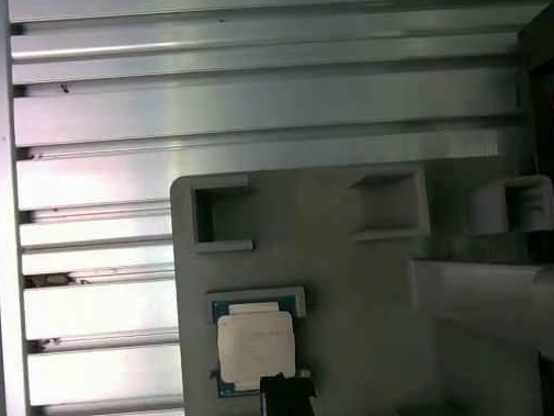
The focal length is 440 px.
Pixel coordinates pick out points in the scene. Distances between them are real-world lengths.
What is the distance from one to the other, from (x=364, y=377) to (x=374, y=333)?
0.089 feet

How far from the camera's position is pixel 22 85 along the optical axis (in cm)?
27.0

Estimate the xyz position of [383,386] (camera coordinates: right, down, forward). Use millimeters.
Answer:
(64, 108, 260)

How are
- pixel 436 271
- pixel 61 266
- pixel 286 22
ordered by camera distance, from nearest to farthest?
pixel 436 271 < pixel 61 266 < pixel 286 22

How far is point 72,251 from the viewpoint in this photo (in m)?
0.262

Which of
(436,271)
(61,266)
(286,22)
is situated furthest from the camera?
(286,22)

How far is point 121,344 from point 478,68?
0.938ft

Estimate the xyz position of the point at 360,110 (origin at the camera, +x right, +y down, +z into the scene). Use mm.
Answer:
(53, -62, 280)

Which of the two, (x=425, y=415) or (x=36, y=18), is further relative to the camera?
(x=36, y=18)

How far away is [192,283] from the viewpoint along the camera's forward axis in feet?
0.843

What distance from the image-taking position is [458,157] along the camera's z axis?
280mm

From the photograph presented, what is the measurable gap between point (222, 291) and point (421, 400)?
5.44 inches

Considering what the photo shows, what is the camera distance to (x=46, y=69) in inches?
10.64

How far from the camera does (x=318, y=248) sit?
0.264m

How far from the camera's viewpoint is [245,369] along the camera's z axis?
241 mm

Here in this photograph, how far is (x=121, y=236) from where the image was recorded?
0.264 metres

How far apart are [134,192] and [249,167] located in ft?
0.240

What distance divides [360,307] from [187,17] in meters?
0.212

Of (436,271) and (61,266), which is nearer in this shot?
(436,271)

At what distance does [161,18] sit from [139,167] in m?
0.097

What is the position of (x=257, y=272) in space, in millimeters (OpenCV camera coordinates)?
(-12, 39, 260)

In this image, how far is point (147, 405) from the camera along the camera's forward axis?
256mm
